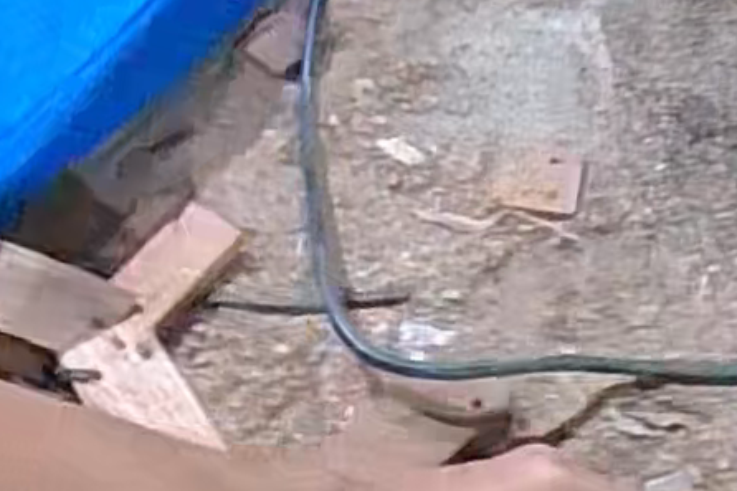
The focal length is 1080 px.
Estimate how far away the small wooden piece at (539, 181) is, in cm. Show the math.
Edge pixels: (494, 184), (583, 184)
Physical span ~ 4.2 cm
Span in pixels = 583 - 494 = 89 px
Depth = focal length * physical span / span in pixels = 1080 * 4.2 / 89 = 51.0 cm
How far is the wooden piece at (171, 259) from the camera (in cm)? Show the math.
Edge pixels: (130, 320), (229, 222)
Physical span ~ 6.4 cm
Span in pixels = sqrt((229 - 130)**2 + (320 - 222)**2) = 139 px
Depth = focal length * physical span / span in pixels = 1080 * 6.4 / 139 = 49.7 cm
